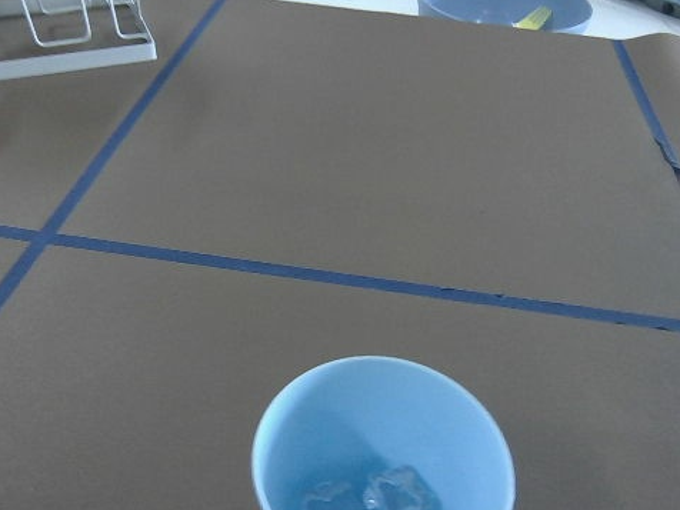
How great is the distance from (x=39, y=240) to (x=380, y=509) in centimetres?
25.9

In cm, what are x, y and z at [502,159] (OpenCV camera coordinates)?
(11.8, -7.0, 48.3)

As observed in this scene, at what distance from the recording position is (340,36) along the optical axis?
62.7 cm

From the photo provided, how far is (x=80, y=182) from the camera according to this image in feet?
1.415

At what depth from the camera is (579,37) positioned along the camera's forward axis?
0.657m

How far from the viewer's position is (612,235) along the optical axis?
1.392 ft

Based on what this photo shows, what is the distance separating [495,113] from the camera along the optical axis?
21.03 inches

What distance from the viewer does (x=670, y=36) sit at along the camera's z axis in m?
0.666

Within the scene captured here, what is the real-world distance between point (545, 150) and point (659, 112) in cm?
13.3

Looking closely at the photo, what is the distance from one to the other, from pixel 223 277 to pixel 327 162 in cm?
13.4

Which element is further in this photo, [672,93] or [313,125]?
[672,93]

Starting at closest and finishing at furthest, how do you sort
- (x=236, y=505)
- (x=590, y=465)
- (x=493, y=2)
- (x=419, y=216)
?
1. (x=236, y=505)
2. (x=590, y=465)
3. (x=419, y=216)
4. (x=493, y=2)

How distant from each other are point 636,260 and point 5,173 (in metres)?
0.404

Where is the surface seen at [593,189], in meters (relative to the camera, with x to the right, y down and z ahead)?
(0.176, -0.046, 0.462)

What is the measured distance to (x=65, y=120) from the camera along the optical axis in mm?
486

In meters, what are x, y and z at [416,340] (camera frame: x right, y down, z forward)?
(0.040, 0.045, 0.346)

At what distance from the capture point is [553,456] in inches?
11.78

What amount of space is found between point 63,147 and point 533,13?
59.2cm

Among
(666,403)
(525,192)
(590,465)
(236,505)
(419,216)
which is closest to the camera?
(236,505)

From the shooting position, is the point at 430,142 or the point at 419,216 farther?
the point at 430,142

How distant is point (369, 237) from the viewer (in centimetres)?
40.7

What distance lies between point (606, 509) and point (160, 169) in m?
0.331
